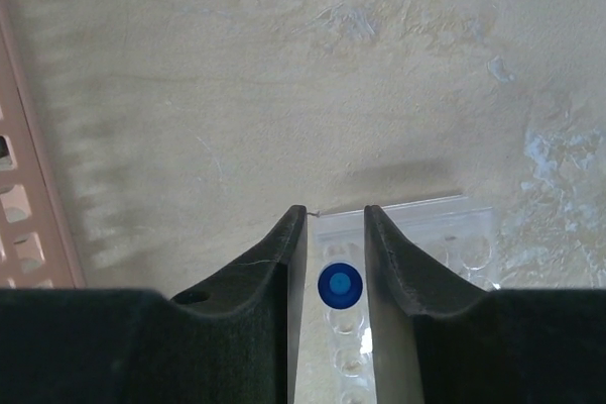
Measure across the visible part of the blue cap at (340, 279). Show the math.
Physical size ≈ 1.3 cm
Opposite edges: (340, 263), (340, 308)
Apparent size = 308 − 263 = 45 px
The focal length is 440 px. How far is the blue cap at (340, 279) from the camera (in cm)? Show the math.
Distance from the camera = focal length × physical size ÷ apparent size = 440 × 1.3 ÷ 45 = 12.7 cm
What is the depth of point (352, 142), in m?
0.207
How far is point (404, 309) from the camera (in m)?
0.063
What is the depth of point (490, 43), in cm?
20.9
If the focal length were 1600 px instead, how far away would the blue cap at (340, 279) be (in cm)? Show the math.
Distance from the camera = focal length × physical size ÷ apparent size = 1600 × 1.3 ÷ 45 = 46.2 cm
